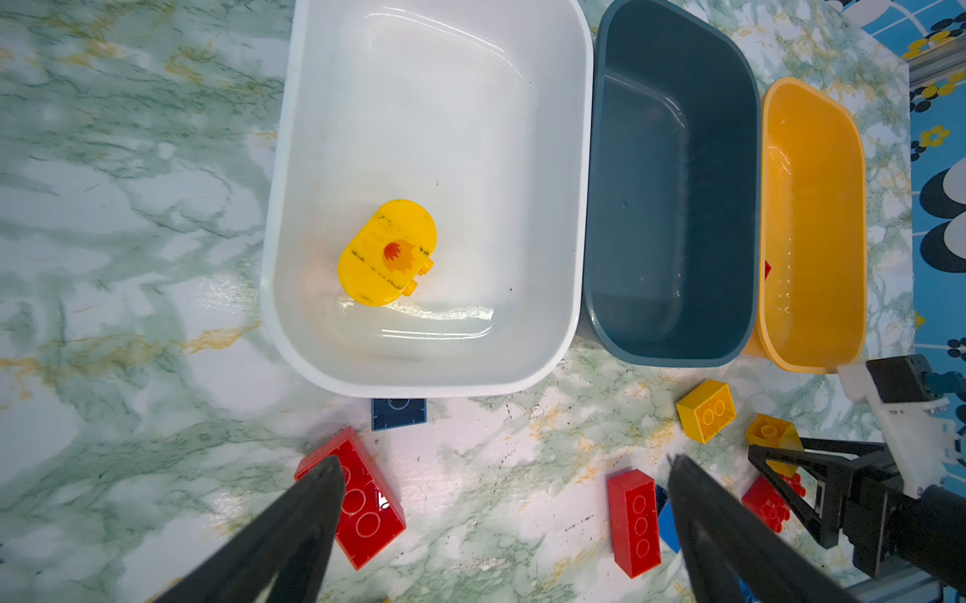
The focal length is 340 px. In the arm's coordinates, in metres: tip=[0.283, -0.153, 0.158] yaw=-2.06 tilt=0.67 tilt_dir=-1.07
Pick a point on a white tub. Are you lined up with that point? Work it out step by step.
White tub: pixel (437, 101)
Spot straight below the gripper: (433, 401)
Error right in the image ~ 0.013 m
Error up in the image ~ 0.182 m
Image right, in the arm's axes = (cos(yaw), sin(yaw)) = (cos(-2.06), sin(-2.06)) = (-0.470, -0.883)
Image up, in the arm's axes = (-sin(yaw), cos(yaw)) = (0.883, -0.470)
Move = error right * image right + error up * image up = 0.013 * (-0.470, -0.883) + 0.182 * (0.883, -0.470) = (0.155, -0.097) m
Goal = tip + move = (0.283, -0.153) + (0.155, -0.097) = (0.438, -0.250) m
Length of the move = sqrt(0.155**2 + (-0.097)**2) = 0.183 m
Lined up (within 0.02 m)? 0.183 >= 0.02, so no
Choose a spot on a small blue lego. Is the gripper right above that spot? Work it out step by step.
Small blue lego: pixel (394, 411)
Spot straight below the gripper: (433, 401)
Error right in the image ~ -0.014 m
Error up in the image ~ -0.014 m
Image right, in the arm's axes = (cos(yaw), sin(yaw)) = (cos(-2.06), sin(-2.06)) = (-0.470, -0.883)
Image up, in the arm's axes = (-sin(yaw), cos(yaw)) = (0.883, -0.470)
Move = error right * image right + error up * image up = -0.014 * (-0.470, -0.883) + (-0.014) * (0.883, -0.470) = (-0.006, 0.019) m
Goal = tip + move = (0.283, -0.153) + (-0.006, 0.019) = (0.277, -0.134) m
Length of the move = sqrt((-0.006)**2 + 0.019**2) = 0.01992 m
Lined up (within 0.02 m)? 0.01992 < 0.02, so yes
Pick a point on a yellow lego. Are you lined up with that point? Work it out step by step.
Yellow lego: pixel (706, 409)
Spot straight below the gripper: (433, 401)
Error right in the image ~ 0.252 m
Error up in the image ~ -0.043 m
Image right, in the arm's axes = (cos(yaw), sin(yaw)) = (cos(-2.06), sin(-2.06)) = (-0.470, -0.883)
Image up, in the arm's axes = (-sin(yaw), cos(yaw)) = (0.883, -0.470)
Move = error right * image right + error up * image up = 0.252 * (-0.470, -0.883) + (-0.043) * (0.883, -0.470) = (-0.156, -0.202) m
Goal = tip + move = (0.283, -0.153) + (-0.156, -0.202) = (0.127, -0.355) m
Length of the move = sqrt((-0.156)**2 + (-0.202)**2) = 0.255 m
Lined up (within 0.02 m)? 0.255 >= 0.02, so no
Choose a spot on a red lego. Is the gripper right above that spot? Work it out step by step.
Red lego: pixel (635, 536)
Spot straight below the gripper: (433, 401)
Error right in the image ~ 0.169 m
Error up in the image ~ -0.126 m
Image right, in the arm's axes = (cos(yaw), sin(yaw)) = (cos(-2.06), sin(-2.06)) = (-0.470, -0.883)
Image up, in the arm's axes = (-sin(yaw), cos(yaw)) = (0.883, -0.470)
Move = error right * image right + error up * image up = 0.169 * (-0.470, -0.883) + (-0.126) * (0.883, -0.470) = (-0.191, -0.090) m
Goal = tip + move = (0.283, -0.153) + (-0.191, -0.090) = (0.092, -0.243) m
Length of the move = sqrt((-0.191)**2 + (-0.090)**2) = 0.211 m
Lined up (within 0.02 m)? 0.211 >= 0.02, so no
